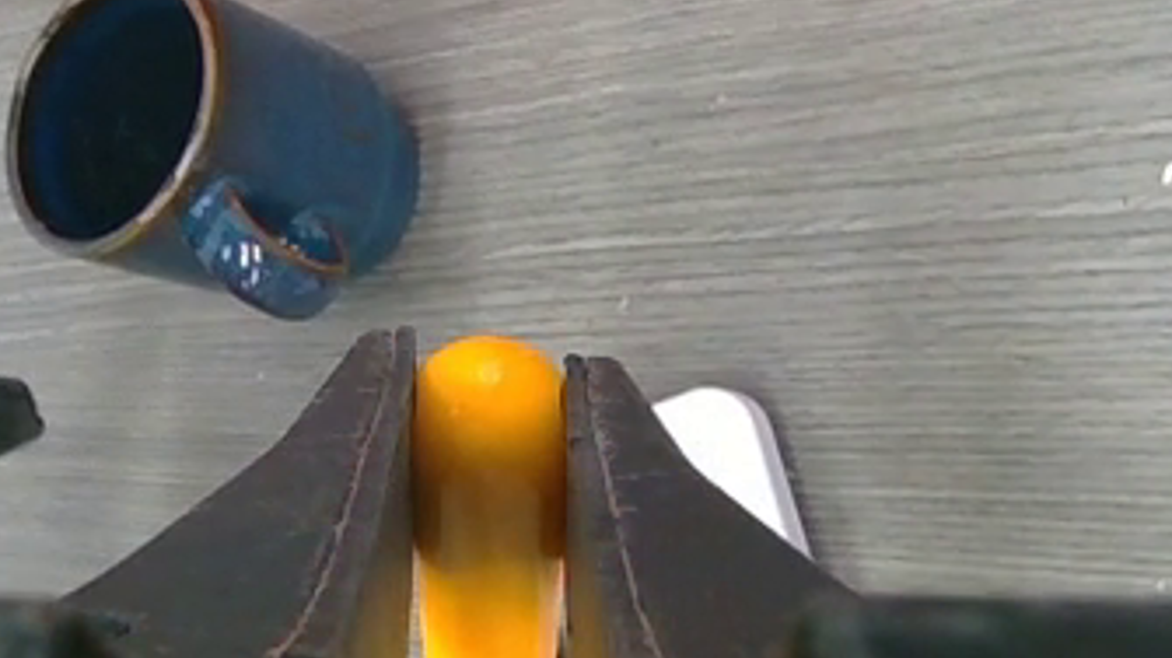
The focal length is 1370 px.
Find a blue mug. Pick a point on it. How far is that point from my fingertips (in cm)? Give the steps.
Where the fingertips would meet: pixel (490, 381), depth ≈ 14.9 cm
Blue mug: pixel (197, 145), depth ≈ 27.1 cm
Ahead = object depth - fingertip depth = 27.1 - 14.9 = 12.2 cm
Right of the fingertips ≈ -6.0 cm
Down from the fingertips ≈ -3.2 cm
Distance = √(ahead² + right² + down²) = √(12.2² + (-6.0)² + (-3.2)²) = 14.0 cm
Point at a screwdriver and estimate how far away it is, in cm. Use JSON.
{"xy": [491, 393], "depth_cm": 13.1}
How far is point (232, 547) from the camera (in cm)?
9.0
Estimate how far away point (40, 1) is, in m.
0.438
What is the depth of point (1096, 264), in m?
0.252
